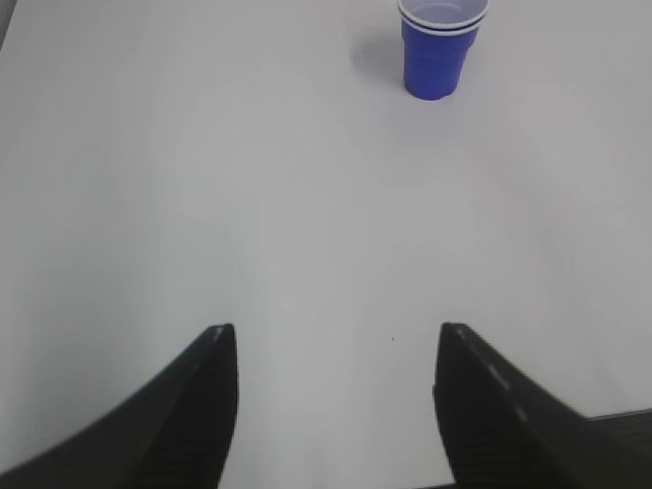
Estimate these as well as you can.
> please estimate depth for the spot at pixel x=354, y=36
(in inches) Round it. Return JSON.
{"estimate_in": 20}
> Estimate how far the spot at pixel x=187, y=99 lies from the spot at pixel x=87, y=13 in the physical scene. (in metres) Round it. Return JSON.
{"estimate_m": 0.18}
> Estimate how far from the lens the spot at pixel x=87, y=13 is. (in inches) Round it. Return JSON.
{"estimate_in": 21}
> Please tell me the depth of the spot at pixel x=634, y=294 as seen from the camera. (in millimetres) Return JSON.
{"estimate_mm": 360}
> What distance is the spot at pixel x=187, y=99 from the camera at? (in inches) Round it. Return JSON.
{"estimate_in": 19}
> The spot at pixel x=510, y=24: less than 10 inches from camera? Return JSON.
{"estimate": false}
